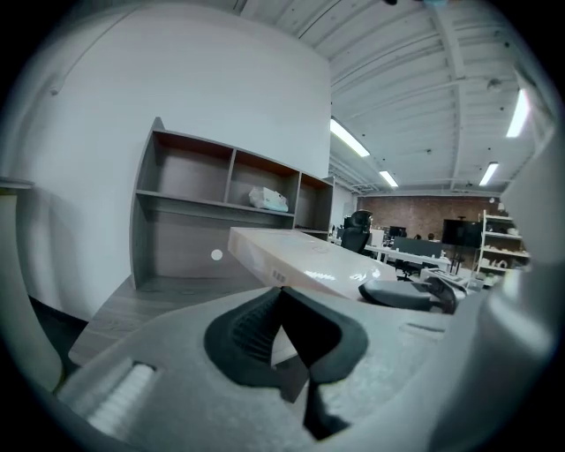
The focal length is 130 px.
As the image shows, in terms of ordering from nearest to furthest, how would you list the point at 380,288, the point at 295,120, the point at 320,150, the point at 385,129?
the point at 380,288 < the point at 295,120 < the point at 320,150 < the point at 385,129

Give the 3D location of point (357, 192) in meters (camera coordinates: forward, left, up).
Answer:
(4.375, -2.703, 1.125)

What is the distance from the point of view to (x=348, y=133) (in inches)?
63.96

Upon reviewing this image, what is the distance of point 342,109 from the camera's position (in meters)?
1.613

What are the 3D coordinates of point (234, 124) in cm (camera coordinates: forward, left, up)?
(52.8, 23.1, 47.3)

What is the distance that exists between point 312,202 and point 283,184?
237 millimetres

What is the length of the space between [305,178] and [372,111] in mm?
2092

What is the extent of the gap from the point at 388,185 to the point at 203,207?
545.9 cm

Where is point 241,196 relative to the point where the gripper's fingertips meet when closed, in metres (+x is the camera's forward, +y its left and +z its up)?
(0.481, 0.199, 0.177)

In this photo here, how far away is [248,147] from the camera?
22.93 inches

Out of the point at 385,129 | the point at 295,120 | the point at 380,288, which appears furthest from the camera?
the point at 385,129

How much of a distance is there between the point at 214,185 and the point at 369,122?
262.2 cm

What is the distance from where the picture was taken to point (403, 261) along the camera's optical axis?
91.47 inches

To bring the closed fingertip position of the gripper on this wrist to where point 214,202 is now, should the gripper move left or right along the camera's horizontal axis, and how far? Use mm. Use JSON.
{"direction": "left", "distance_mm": 243}

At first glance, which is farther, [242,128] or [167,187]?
[242,128]

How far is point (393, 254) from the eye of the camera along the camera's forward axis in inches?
72.01

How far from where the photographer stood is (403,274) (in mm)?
2313

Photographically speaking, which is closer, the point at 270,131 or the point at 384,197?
the point at 270,131

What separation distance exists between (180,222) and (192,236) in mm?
72

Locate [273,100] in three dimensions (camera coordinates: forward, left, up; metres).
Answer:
(0.607, 0.056, 0.712)

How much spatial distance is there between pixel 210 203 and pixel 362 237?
4.473 feet

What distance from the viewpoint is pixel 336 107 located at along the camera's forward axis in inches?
62.46

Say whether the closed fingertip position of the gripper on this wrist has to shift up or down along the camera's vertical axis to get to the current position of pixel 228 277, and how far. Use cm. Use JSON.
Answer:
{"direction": "down", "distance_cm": 20.6}

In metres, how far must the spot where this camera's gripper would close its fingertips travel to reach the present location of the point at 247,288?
0.502

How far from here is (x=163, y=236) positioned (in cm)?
43.3

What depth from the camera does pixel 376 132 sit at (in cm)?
188.8

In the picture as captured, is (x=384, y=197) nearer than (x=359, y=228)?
No
